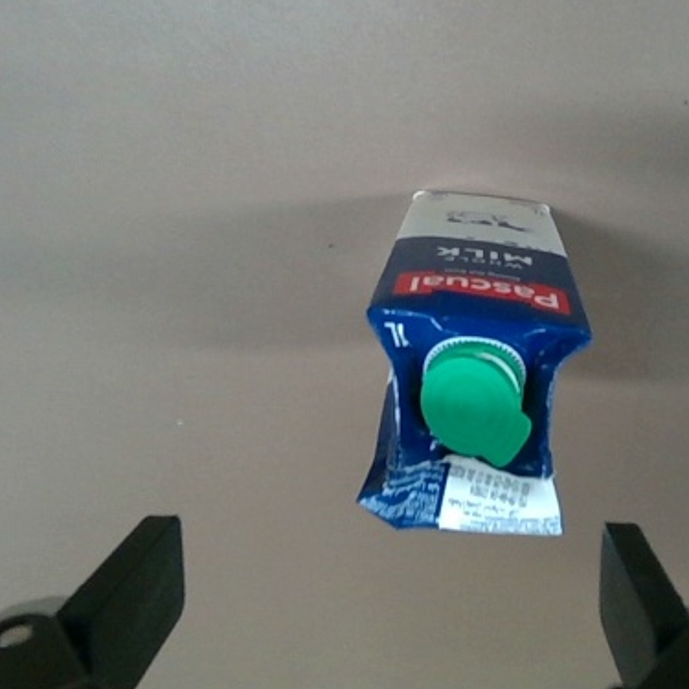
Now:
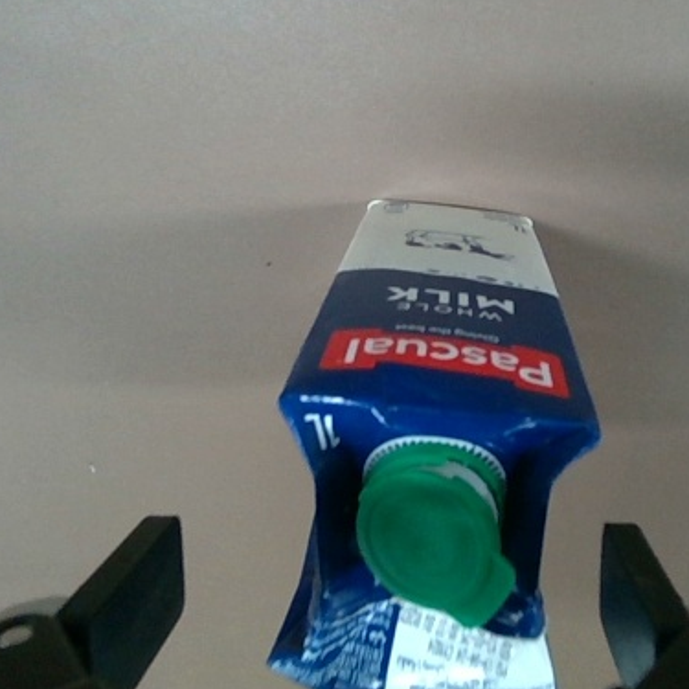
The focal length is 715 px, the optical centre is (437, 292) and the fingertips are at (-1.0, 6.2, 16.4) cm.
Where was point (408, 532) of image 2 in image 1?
[457, 401]
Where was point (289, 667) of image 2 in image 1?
[372, 502]
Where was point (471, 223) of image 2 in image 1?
[499, 207]
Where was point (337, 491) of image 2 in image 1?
[407, 377]
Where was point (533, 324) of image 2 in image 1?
[546, 272]
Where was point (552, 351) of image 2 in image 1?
[559, 288]
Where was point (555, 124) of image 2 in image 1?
[568, 127]
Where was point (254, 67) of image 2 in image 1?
[321, 83]
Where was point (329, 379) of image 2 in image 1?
[400, 301]
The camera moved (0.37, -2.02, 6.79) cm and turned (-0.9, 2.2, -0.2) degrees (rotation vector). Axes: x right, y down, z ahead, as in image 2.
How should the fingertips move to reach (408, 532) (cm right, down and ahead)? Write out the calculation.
In image 1: (457, 401)
Lens distortion: small
Corrected for the turn = (457, 401) rotated by (0.9, -2.2, 0.2) degrees = (429, 390)
Shift in y = 390 − 532 = -142 px
Pixels from centre = 390 − 292 = 98 px
Depth = (focal length × move down − pixels from centre × move ahead) / shift = (715 × (-2.02) − 98 × 6.79) / (-142) = (-1444.3 − 665.42) / (-142) = -2109.72 / (-142) = 14.9 cm
Right of the camera = (x − centre x) × depth / focal length = (408 − 437) × 14.9 / 715 = -0.6 cm
Down from the camera = (y − centre y) × depth / focal length = (532 − 292) × 14.9 / 715 = 5.0 cm
From the fingertips = (right, down, depth) − fingertips = (-0.6, 5.0, 14.9) − (-1.0, 6.2, 16.4) = (0.4, -1.2, -1.5) cm
Between the fingers? maybe
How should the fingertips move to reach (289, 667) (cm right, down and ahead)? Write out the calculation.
In image 1: (372, 502)
Lens distortion: small
Corrected for the turn = (372, 502) rotated by (0.9, -2.2, 0.2) degrees = (344, 490)
Shift in y = 490 − 667 = -177 px
Pixels from centre = 490 − 292 = 198 px
Depth = (focal length × move down − pixels from centre × move ahead) / shift = (715 × (-2.02) − 198 × 6.79) / (-177) = (-1444.3 − 1344.42) / (-177) = -2788.72 / (-177) = 15.8 cm
Right of the camera = (x − centre x) × depth / focal length = (289 − 437) × 15.8 / 715 = -3.3 cm
Down from the camera = (y − centre y) × depth / focal length = (667 − 292) × 15.8 / 715 = 8.3 cm
From the fingertips = (right, down, depth) − fingertips = (-3.3, 8.3, 15.8) − (-1.0, 6.2, 16.4) = (-2.3, 2.1, -0.6) cm
Between the fingers? no
